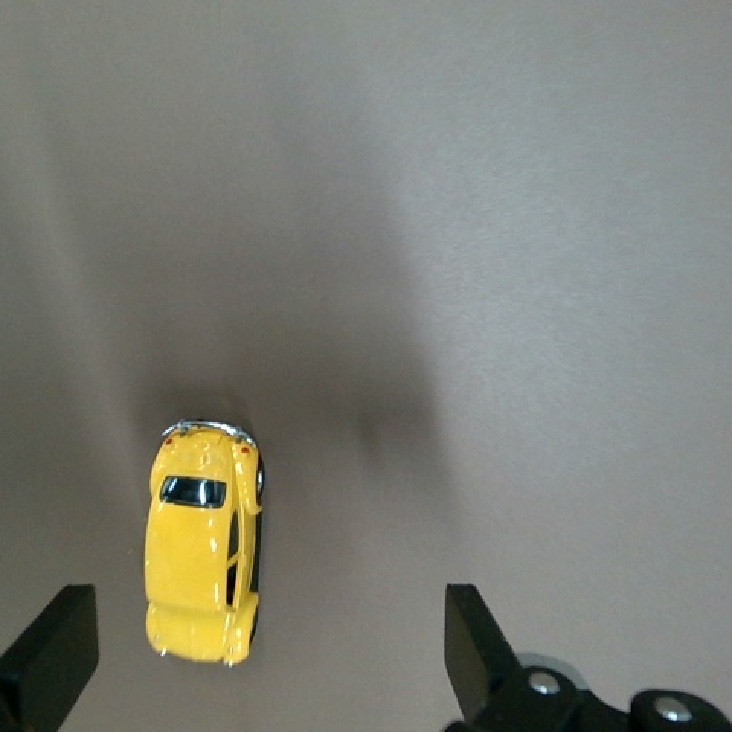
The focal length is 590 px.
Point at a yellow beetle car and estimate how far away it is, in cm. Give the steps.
Location: (208, 468)
Endpoints: (197, 661), (209, 421)
Span in the image = sqrt((209 - 197)**2 + (661 - 421)**2) = 240 px
Real span ~ 10.4 cm
Depth = focal length * real span / span in the image = 590 * 10.4 / 240 = 25.6 cm
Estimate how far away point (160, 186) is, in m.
0.24
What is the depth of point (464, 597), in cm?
13.9
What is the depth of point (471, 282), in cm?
23.4
